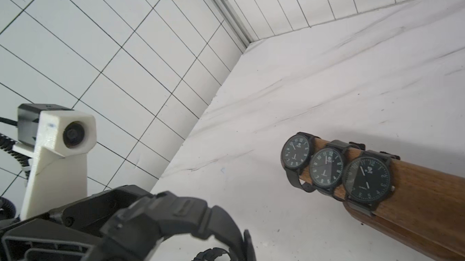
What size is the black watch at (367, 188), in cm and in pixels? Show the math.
Physical size ≈ 5.4 cm
Edge pixels: (363, 212), (374, 151)
Apparent size = √((374 - 363)² + (212 - 151)²) = 62 px
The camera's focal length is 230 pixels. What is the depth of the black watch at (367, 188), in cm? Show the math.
Distance from the camera = focal length · physical size / apparent size = 230 · 5.4 / 62 = 20.0 cm
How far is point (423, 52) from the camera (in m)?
0.347
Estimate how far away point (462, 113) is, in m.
0.271
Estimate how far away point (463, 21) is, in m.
0.332
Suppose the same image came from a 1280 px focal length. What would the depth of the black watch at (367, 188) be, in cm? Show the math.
Distance from the camera = focal length · physical size / apparent size = 1280 · 5.4 / 62 = 111.5 cm
